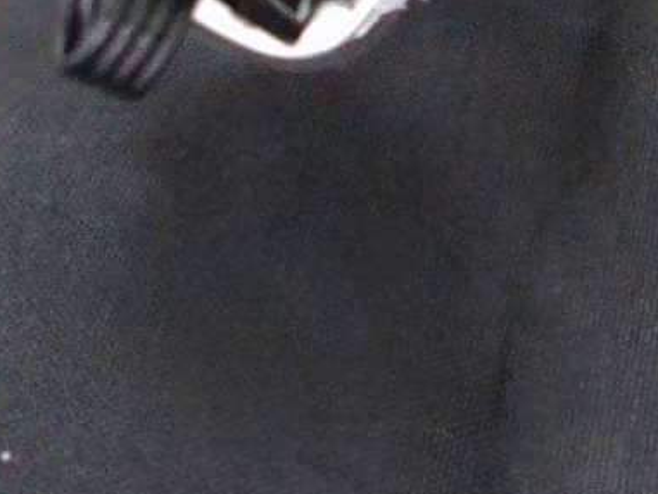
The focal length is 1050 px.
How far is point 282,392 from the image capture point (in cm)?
11.1

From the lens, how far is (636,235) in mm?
121

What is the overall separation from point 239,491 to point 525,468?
0.029 m

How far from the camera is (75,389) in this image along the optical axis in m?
0.112

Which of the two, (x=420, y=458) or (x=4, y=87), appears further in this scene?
(x=4, y=87)

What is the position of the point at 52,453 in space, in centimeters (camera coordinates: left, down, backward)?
(2.8, 2.1, -10.8)

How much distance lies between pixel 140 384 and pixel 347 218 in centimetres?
3.0

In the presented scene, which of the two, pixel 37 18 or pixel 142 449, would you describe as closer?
pixel 142 449

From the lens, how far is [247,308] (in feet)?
0.384

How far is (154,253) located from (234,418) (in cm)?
2.3

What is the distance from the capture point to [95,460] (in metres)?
0.108

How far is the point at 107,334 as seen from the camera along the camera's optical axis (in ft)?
0.379

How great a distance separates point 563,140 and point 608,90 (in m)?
0.010

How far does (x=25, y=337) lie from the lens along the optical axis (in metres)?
0.116

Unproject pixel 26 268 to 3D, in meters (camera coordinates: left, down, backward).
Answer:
(0.033, 0.003, -0.120)

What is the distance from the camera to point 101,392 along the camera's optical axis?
11.2 cm

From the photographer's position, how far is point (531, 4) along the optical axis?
141 millimetres

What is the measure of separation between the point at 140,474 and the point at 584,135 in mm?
66

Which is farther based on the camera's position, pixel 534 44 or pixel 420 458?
pixel 534 44

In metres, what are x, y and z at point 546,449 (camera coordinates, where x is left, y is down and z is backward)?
(-0.022, 0.021, -0.107)
